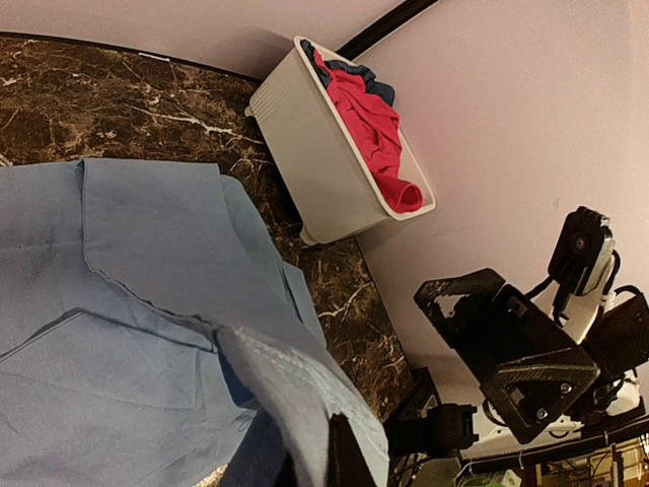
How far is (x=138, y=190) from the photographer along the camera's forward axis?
36.1 cm

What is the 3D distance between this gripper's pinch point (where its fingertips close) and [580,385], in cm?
16.1

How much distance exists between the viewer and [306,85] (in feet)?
1.610

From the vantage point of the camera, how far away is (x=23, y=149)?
273 millimetres

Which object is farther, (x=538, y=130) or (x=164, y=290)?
(x=538, y=130)

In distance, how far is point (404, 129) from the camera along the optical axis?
70.1 centimetres

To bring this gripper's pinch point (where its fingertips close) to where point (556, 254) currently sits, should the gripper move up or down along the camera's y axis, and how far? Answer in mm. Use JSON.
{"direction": "up", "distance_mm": 48}

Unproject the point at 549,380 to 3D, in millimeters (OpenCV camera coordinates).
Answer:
(134, 78, 158)

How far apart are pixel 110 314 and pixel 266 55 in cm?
58.0

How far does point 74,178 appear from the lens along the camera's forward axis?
306 mm

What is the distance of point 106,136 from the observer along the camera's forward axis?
36.4cm

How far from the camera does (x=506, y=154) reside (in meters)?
0.585

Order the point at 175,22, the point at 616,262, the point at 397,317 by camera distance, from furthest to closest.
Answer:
1. the point at 397,317
2. the point at 175,22
3. the point at 616,262

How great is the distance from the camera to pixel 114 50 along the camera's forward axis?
0.412m

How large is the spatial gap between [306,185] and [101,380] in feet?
1.305

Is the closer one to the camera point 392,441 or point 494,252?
point 392,441

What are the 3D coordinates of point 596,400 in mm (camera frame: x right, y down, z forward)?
(255, 141, 221)

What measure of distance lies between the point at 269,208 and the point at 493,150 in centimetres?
44.0

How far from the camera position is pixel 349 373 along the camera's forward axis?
1.737 feet

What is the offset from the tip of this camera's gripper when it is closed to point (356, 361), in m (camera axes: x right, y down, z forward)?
(0.065, 0.140, 0.463)

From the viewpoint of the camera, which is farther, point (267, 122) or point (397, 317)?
point (397, 317)

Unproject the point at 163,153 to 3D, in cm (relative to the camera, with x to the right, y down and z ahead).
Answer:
(-20.4, -12.2, 42.6)

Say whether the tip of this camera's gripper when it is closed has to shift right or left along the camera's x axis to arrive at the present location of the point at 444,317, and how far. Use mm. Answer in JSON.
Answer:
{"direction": "right", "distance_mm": 93}

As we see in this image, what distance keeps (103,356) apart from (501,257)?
66.5cm

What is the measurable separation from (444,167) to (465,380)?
466 millimetres

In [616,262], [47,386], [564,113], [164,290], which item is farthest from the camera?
[564,113]

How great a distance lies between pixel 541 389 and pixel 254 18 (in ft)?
2.155
